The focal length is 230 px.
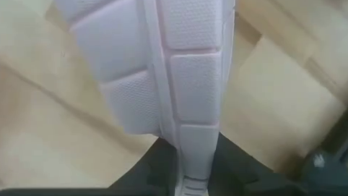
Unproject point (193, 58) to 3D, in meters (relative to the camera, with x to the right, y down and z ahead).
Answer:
(0.006, -0.012, 0.068)

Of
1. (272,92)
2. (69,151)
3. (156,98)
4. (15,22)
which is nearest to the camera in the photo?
(156,98)

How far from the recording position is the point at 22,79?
0.180m

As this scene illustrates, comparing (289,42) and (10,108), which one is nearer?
(10,108)

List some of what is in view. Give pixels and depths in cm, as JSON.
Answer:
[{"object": "slide", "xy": [188, 154], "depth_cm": 8.6}]

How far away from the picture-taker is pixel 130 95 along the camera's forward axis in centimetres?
8.3

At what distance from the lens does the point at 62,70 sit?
0.603 ft

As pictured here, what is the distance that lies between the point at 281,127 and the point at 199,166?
172 millimetres

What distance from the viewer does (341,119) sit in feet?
0.794

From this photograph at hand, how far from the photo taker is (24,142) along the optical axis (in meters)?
0.189

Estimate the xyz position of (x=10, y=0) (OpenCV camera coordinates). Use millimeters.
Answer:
(-122, -73, 168)

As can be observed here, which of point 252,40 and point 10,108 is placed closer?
point 10,108

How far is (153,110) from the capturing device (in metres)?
0.084

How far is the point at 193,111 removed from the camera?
77 mm

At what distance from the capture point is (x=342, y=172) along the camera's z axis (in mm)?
202

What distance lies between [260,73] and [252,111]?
3.6cm

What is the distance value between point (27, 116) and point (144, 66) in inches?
6.21

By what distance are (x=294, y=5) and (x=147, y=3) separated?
0.639 ft
